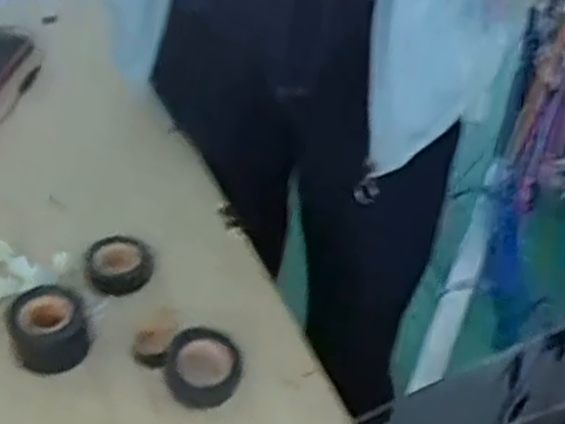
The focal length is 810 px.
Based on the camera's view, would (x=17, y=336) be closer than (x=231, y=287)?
Yes

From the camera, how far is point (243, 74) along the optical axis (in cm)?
74.5

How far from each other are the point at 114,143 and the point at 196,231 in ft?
0.49

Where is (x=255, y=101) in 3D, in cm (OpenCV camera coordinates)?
(-2.6, -10.4, 76.5)

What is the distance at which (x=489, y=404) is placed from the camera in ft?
3.37

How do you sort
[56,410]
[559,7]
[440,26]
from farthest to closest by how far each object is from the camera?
[559,7] → [440,26] → [56,410]

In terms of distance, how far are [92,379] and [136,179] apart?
0.22 m

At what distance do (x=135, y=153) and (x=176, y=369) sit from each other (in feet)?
0.94

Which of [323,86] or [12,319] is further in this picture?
[323,86]

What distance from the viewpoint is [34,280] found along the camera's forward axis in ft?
2.19

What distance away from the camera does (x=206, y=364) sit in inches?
23.19

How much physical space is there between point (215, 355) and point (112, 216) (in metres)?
0.21

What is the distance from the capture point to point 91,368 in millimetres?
617

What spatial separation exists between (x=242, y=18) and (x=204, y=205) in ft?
0.58

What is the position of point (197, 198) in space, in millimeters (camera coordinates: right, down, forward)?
(-81, -13, 767)

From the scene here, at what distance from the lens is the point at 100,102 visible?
843 millimetres

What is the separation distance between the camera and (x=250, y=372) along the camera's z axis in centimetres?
60.0

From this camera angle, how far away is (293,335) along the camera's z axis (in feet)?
2.08

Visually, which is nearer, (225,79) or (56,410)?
(56,410)

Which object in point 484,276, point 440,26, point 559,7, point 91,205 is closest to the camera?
point 440,26

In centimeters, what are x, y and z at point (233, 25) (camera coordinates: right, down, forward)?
(-4.2, -16.3, 70.3)

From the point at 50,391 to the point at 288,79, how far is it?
33.6 centimetres

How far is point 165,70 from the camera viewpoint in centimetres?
77.7
